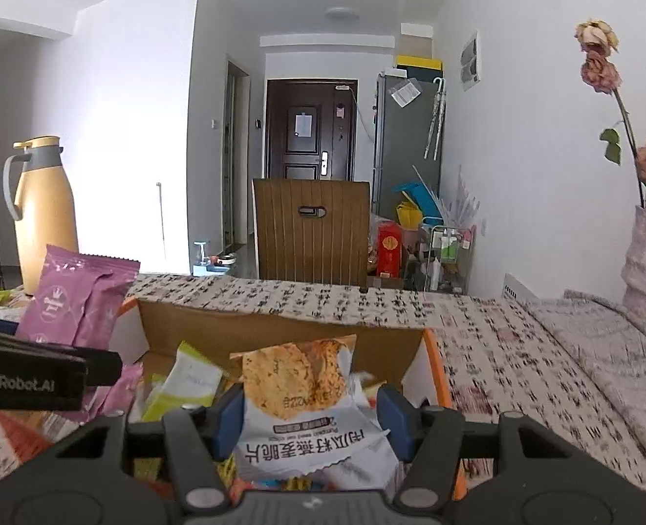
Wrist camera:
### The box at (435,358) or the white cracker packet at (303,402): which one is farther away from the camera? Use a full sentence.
Of the box at (435,358) and the white cracker packet at (303,402), the one sitting further away is the box.

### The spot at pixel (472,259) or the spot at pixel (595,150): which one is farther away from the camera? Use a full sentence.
Of the spot at pixel (472,259) and the spot at pixel (595,150), the one sitting further away is the spot at pixel (472,259).

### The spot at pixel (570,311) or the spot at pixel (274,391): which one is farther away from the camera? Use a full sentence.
Of the spot at pixel (570,311) and the spot at pixel (274,391), the one sitting further away is the spot at pixel (570,311).

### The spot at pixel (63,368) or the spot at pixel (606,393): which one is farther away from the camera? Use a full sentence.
Of the spot at pixel (63,368) and the spot at pixel (606,393), the one sitting further away is the spot at pixel (606,393).

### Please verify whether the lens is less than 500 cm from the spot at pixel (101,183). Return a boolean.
true

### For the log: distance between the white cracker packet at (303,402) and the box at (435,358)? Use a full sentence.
The straight-line distance between the white cracker packet at (303,402) and the box at (435,358) is 18.1 cm.

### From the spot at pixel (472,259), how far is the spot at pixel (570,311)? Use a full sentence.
From the spot at pixel (472,259) to the spot at pixel (570,311) it is 143.0 cm.

